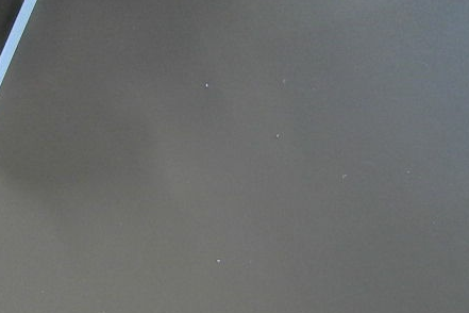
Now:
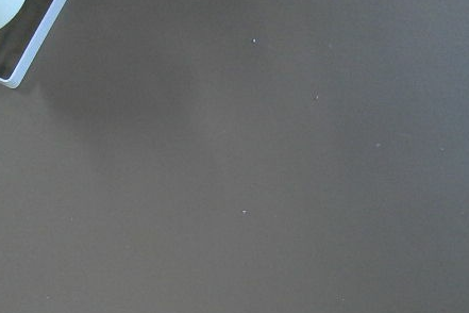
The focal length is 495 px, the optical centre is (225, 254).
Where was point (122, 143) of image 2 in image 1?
[85, 207]
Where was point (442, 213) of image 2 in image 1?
[417, 236]
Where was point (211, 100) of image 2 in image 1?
[170, 152]
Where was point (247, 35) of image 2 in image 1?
[198, 81]
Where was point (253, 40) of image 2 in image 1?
[205, 86]
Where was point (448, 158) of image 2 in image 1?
[415, 180]
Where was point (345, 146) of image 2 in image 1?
[311, 181]
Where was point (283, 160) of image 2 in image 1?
[251, 203]
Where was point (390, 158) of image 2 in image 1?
[358, 187]
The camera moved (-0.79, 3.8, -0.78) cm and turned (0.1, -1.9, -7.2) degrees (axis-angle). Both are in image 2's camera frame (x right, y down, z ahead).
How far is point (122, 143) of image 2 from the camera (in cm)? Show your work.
Match in image 1: (85, 207)
Lens distortion: small
Corrected for the turn = (85, 207) rotated by (-0.1, 1.9, 7.2) degrees = (109, 192)
Shift in y = 192 − 143 = 49 px
Pixels from centre = 192 − 254 = -62 px
Depth = (focal length × move down − pixels from centre × move ahead) / shift = (495 × 3.8 − (-62) × (-0.78)) / 49 = (1881 − 48.36) / 49 = 1832.64 / 49 = 37.4 cm
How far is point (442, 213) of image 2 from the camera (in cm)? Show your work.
Match in image 1: (417, 236)
Lens distortion: small
Corrected for the turn = (417, 236) rotated by (-0.1, 1.9, 7.2) degrees = (437, 262)
Shift in y = 262 − 213 = 49 px
Pixels from centre = 262 − 254 = 8 px
Depth = (focal length × move down − pixels from centre × move ahead) / shift = (495 × 3.8 − 8 × (-0.78)) / 49 = (1881 − (-6.24)) / 49 = 1887.24 / 49 = 38.5 cm
